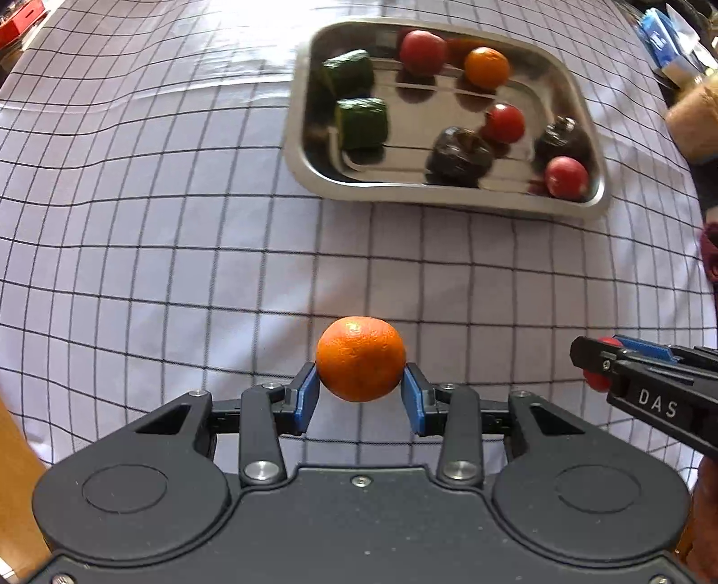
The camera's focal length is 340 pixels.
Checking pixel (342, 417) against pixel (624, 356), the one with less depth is pixel (624, 356).
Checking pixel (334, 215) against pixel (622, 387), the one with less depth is pixel (622, 387).
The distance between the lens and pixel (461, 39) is 9 in.
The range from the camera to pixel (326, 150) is 9 in.
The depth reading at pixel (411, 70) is 9 in.
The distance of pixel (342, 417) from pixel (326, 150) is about 7 in.
